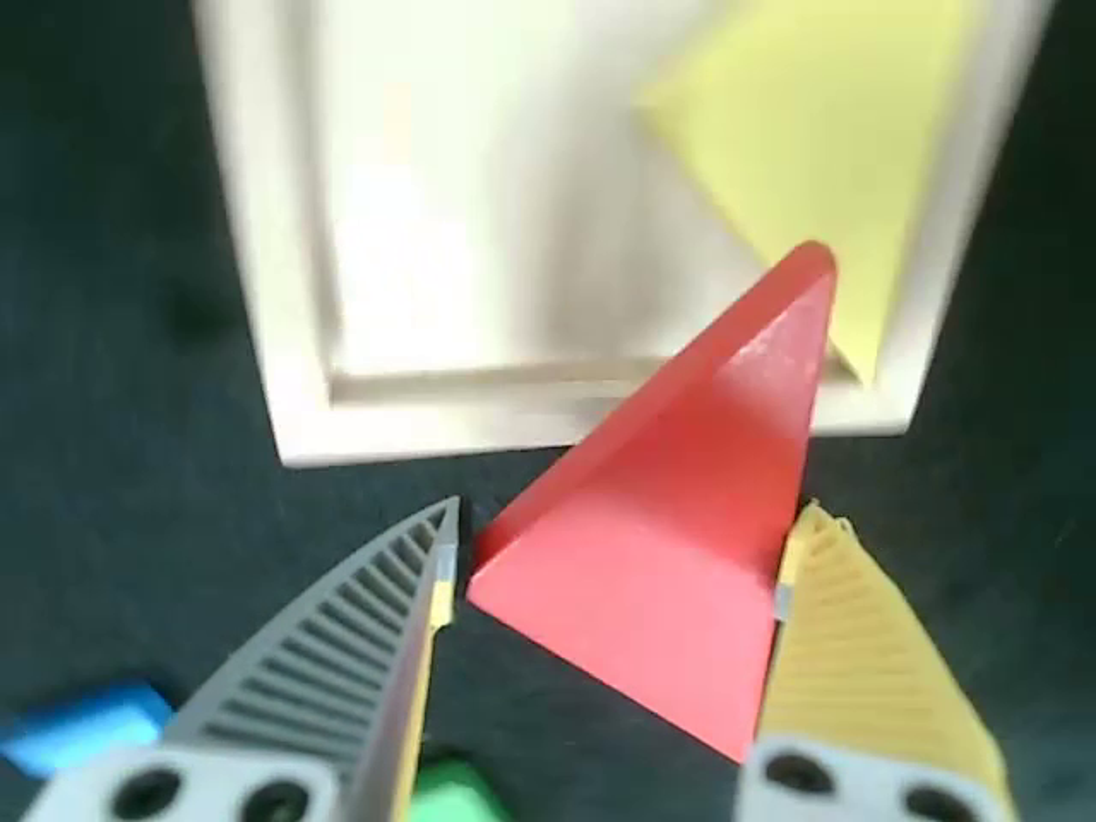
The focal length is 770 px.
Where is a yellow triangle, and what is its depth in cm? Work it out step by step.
Position in the image: (822, 120)
Edge pixels: (640, 104), (925, 192)
Apparent span = √((925 − 640)² + (192 − 104)²) = 298 px
True span ≈ 5.8 cm
Distance = focal length × true span ÷ apparent span = 770 × 5.8 ÷ 298 = 15.0 cm
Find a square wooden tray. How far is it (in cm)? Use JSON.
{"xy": [285, 309], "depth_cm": 14.9}
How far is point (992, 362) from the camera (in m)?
0.169
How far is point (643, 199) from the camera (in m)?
0.145
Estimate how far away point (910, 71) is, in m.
0.139
